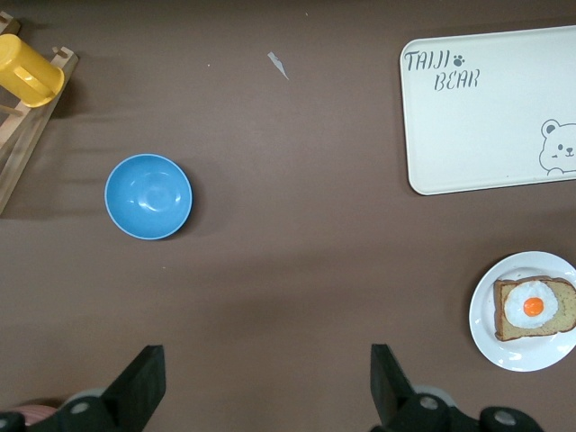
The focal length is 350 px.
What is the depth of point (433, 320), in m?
0.636
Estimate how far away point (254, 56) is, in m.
0.580
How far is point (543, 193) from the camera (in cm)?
62.7
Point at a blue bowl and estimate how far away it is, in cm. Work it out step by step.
Pixel: (148, 191)
Endpoints: (117, 165), (179, 227)
Size in pixels = √((179 - 117)² + (227 - 165)²) = 88 px
Actual size ≈ 13.3 cm
Distance from the camera = focal length · actual size / size in pixels = 350 · 13.3 / 88 = 52.9 cm
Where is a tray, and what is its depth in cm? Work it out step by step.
Pixel: (489, 98)
Endpoints: (486, 33), (499, 186)
Size in pixels = √((499 - 486)² + (186 - 33)²) = 154 px
Actual size ≈ 26.5 cm
Distance from the camera = focal length · actual size / size in pixels = 350 · 26.5 / 154 = 60.2 cm
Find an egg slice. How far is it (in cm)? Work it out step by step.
Pixel: (531, 306)
Endpoints: (509, 320), (550, 290)
Size in pixels = √((550 - 509)² + (320 - 290)²) = 51 px
Actual size ≈ 9.0 cm
Distance from the camera = focal length · actual size / size in pixels = 350 · 9.0 / 51 = 61.8 cm
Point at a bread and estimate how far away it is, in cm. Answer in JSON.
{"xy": [562, 321], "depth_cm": 61.3}
